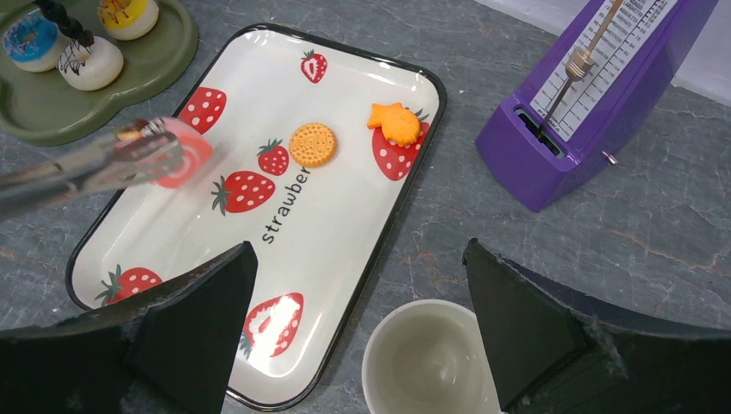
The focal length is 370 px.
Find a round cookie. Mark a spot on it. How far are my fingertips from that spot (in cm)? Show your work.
Where the fingertips would meet: pixel (359, 250), depth ≈ 15.0 cm
Round cookie: pixel (313, 142), depth ≈ 37.5 cm
Forward = object depth − fingertip depth = 37.5 − 15.0 = 22.5 cm
Right of the fingertips ≈ -4.9 cm
Down from the fingertips ≈ -8.2 cm
Distance = √(forward² + right² + down²) = √(22.5² + (-4.9)² + (-8.2)²) = 24.4 cm
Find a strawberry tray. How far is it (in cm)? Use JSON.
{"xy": [285, 79], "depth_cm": 41.9}
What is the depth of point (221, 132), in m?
0.400
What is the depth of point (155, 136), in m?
0.295
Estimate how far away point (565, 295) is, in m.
0.090
